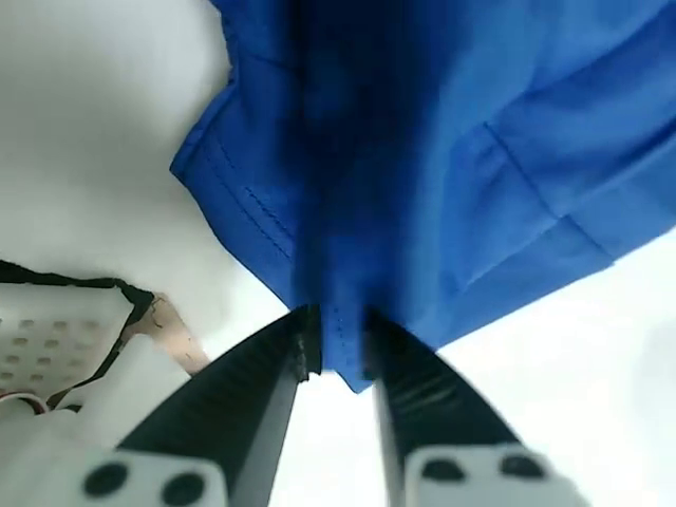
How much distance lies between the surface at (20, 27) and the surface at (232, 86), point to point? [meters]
0.061 m

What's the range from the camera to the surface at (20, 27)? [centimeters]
13.2 cm

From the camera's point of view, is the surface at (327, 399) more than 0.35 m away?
No

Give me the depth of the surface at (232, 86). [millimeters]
137 mm

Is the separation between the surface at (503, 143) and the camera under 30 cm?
Yes

